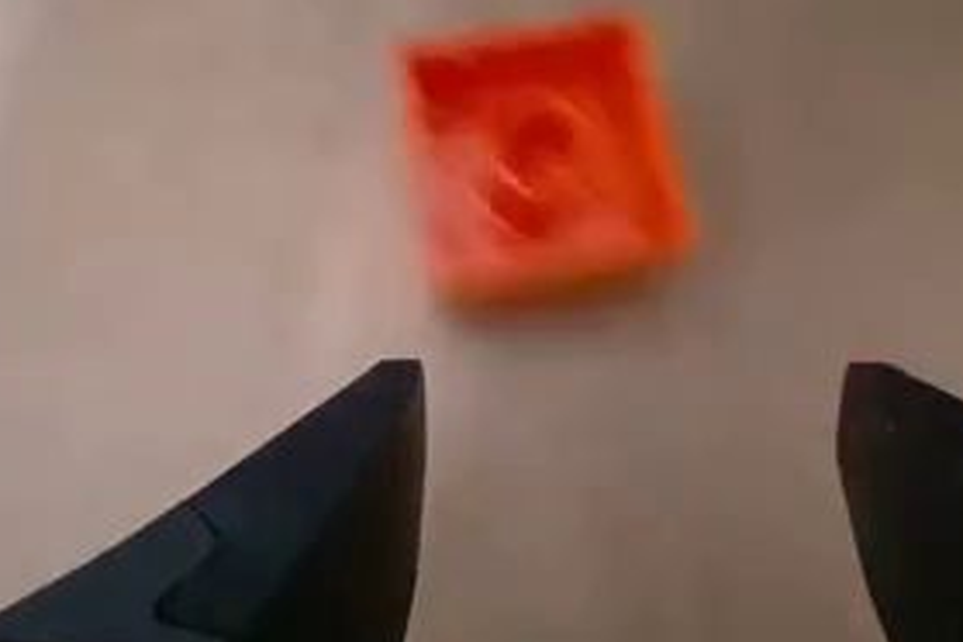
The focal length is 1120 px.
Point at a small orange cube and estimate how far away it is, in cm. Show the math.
Position in the image: (536, 163)
Edges: (411, 185), (668, 134)
Apparent span = √((668 - 411)² + (185 - 134)²) = 262 px
Physical span ≈ 3.2 cm
Distance = focal length · physical span / apparent span = 1120 · 3.2 / 262 = 13.7 cm
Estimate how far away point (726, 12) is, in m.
0.169
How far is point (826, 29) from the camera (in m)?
0.170
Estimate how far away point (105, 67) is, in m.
0.157
